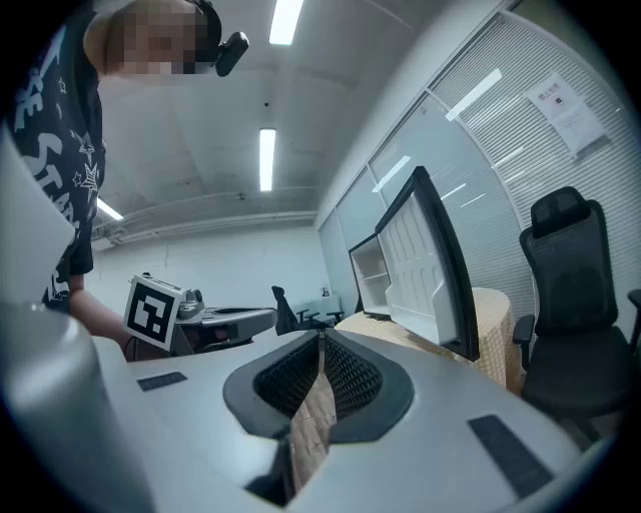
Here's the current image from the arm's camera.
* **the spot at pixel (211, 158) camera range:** 225.9 cm
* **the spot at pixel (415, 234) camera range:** 39.4 cm
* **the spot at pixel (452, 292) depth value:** 26.3 cm
